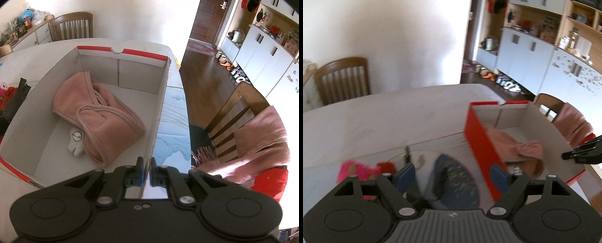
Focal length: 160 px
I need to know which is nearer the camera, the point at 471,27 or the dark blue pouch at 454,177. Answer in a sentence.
I'd say the dark blue pouch at 454,177.

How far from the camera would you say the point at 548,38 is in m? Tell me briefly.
Somewhere near 1.63 metres.

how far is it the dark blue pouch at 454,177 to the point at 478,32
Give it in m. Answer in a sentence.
They're about 3.01 metres apart.

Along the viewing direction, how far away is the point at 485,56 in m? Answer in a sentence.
The camera is 2.77 metres from the point at 485,56.

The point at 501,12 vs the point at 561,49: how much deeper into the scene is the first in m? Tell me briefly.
Looks like 0.84 metres.

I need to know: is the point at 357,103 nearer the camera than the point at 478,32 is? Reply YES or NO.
YES.

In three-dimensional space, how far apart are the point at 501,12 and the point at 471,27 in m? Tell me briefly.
Estimated: 0.72 metres.

